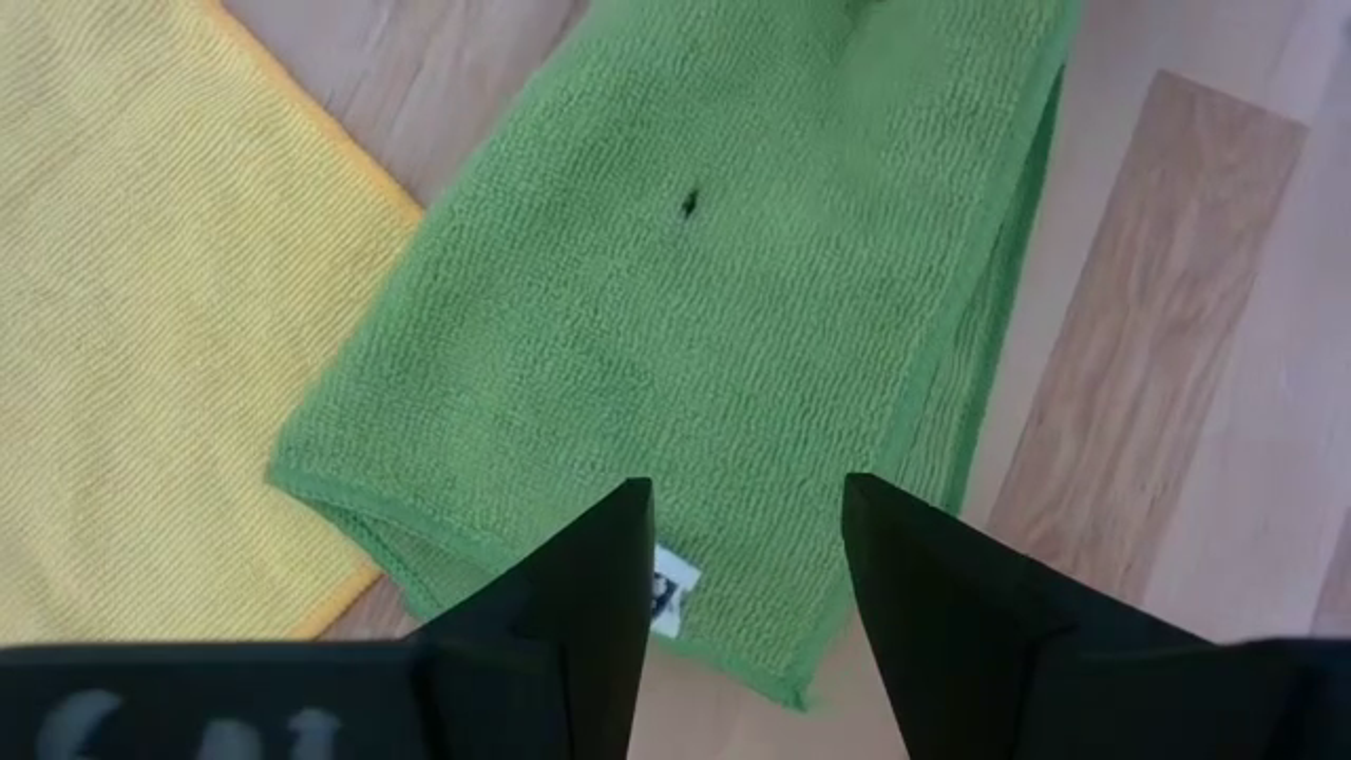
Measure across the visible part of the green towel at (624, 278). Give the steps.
Actual size ≈ 15.6 cm
Opposite edges: (420, 229), (991, 367)
Apparent size = √((991 - 420)² + (367 - 229)²) = 587 px
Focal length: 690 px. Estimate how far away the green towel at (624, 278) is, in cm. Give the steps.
Depth = focal length · actual size / apparent size = 690 · 15.6 / 587 = 18.3 cm
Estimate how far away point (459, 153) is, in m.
0.193
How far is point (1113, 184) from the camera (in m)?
0.193
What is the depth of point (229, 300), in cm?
18.7
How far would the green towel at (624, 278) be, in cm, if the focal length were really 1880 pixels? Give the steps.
Depth = focal length · actual size / apparent size = 1880 · 15.6 / 587 = 50.0 cm
